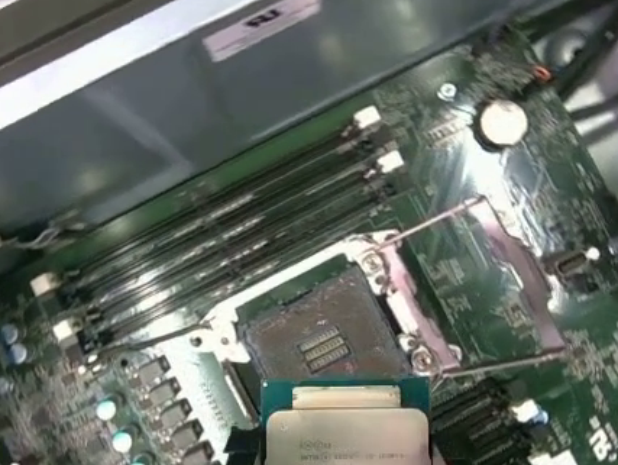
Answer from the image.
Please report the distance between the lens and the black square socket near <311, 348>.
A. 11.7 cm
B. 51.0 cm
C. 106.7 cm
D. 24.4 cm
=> D
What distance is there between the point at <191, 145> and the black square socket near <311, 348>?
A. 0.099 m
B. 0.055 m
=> A
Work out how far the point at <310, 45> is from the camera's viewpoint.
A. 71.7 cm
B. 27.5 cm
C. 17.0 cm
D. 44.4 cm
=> C
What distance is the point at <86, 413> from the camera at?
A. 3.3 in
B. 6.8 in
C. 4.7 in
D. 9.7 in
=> D
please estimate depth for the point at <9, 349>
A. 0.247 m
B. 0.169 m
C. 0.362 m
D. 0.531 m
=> A
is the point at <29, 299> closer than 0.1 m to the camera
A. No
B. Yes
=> A
